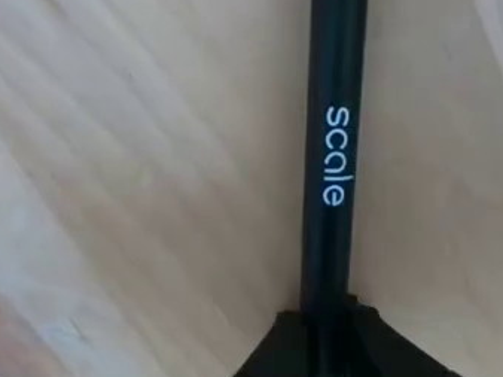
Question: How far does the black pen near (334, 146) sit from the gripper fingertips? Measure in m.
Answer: Straight-line range from the fingertips to the black pen near (334, 146): 0.049 metres.

